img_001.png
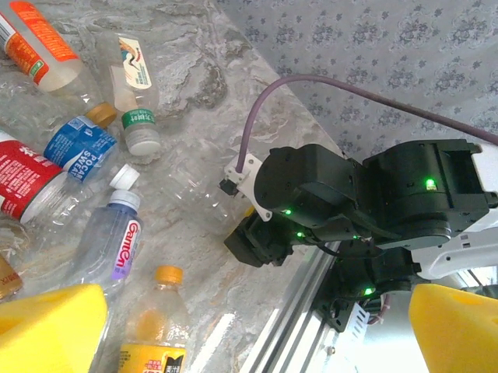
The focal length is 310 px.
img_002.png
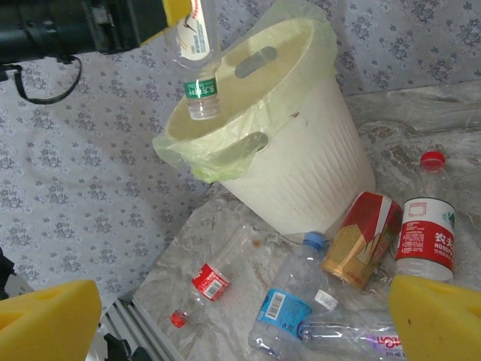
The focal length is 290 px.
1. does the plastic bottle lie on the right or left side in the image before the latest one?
Left.
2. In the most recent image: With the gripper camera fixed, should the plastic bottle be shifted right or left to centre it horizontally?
Left.
